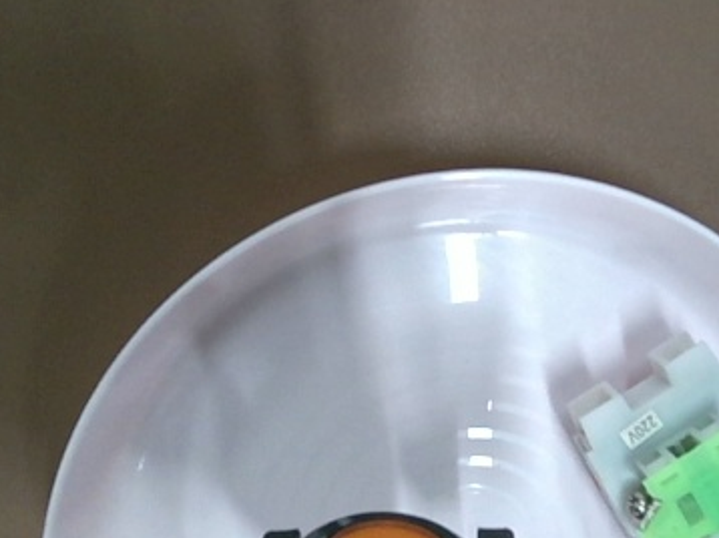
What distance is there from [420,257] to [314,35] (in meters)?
0.051

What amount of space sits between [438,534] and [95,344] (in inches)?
3.28

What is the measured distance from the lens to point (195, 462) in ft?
0.571

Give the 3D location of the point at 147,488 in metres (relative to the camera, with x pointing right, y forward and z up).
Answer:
(-0.046, 0.173, -0.048)

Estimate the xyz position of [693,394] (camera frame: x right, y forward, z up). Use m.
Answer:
(0.072, 0.159, -0.027)

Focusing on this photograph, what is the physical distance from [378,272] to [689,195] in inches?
2.90

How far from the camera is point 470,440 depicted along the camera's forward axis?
0.584ft

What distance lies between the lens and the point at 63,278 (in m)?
0.170

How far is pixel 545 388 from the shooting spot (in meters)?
0.176

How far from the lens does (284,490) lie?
0.582ft

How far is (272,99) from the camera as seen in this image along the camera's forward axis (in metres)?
0.164

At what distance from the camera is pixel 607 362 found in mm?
175

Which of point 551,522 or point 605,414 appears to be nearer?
point 605,414

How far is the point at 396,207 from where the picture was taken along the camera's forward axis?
15.8 cm

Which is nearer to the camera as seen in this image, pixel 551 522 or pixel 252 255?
pixel 252 255

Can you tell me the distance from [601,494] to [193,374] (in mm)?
94
